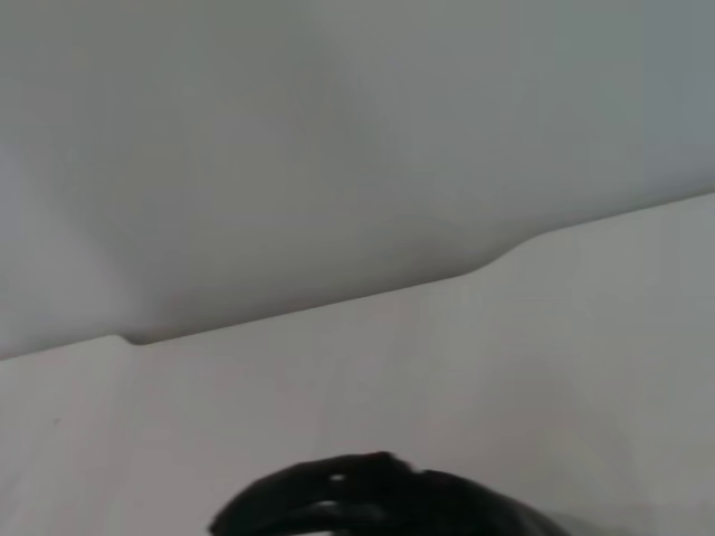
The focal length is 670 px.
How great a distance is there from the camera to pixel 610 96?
1.304 feet

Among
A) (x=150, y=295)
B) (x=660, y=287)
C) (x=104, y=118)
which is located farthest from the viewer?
(x=150, y=295)

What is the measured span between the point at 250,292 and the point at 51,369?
232mm

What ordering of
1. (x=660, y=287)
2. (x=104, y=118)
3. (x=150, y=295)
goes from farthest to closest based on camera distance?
(x=150, y=295) > (x=104, y=118) > (x=660, y=287)

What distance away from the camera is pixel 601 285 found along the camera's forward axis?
407 mm

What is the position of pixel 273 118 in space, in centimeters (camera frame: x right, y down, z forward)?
(-6.1, -10.1, 45.1)

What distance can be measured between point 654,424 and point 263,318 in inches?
12.65

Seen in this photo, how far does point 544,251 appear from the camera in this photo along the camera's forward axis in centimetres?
45.1

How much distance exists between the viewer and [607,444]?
0.332m

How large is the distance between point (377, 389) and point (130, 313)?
0.312m

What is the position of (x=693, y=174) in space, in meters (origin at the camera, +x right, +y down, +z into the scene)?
(0.204, -0.059, 0.425)

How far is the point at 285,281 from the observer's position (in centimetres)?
56.6

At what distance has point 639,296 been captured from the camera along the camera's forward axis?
0.387 meters

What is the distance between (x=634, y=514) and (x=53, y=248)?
50.5cm

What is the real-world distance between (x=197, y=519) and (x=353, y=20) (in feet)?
1.040

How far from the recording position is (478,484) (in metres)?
0.347

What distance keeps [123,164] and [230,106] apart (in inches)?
4.38

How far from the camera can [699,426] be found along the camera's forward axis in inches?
12.45

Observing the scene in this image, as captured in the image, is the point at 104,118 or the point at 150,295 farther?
the point at 150,295

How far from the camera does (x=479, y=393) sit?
1.283 feet

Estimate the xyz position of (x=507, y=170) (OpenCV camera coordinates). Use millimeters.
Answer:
(94, -66, 446)

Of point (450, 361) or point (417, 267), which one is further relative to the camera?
point (417, 267)
